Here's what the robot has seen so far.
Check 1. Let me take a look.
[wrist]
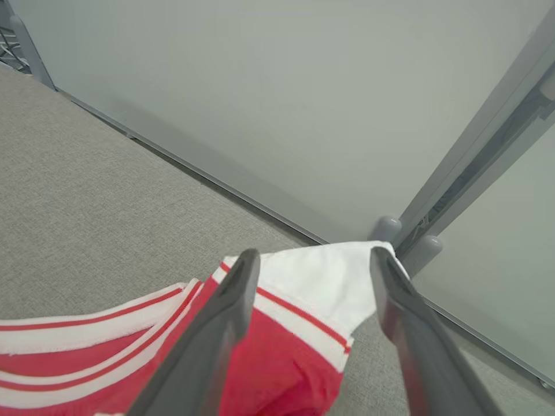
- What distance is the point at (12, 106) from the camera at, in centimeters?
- 35.1 centimeters
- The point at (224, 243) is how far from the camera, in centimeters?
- 26.2 centimeters
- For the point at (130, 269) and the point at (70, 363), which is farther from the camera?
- The point at (130, 269)
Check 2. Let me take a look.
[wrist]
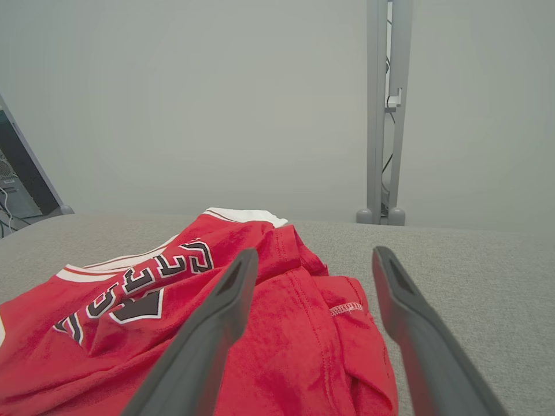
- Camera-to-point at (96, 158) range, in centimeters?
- 86.2 centimeters
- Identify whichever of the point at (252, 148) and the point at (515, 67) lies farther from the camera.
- The point at (252, 148)
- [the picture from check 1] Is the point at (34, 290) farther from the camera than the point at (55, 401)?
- Yes
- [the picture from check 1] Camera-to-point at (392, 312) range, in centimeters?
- 7.7 centimeters
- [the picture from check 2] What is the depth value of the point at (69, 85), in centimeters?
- 76.8 centimeters
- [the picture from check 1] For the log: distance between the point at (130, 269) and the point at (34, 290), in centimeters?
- 6.0 centimeters
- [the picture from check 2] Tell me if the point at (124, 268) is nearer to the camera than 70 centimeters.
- Yes
